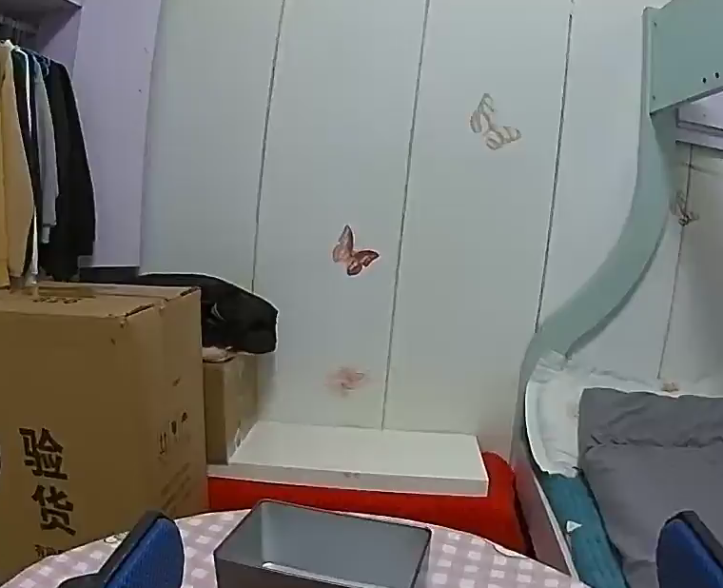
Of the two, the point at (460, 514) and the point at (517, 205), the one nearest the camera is the point at (460, 514).
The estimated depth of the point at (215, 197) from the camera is 158cm.
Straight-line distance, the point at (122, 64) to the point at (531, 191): 118cm.
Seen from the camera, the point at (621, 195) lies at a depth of 148cm.
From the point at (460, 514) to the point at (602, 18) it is 136cm.
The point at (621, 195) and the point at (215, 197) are 111cm apart.
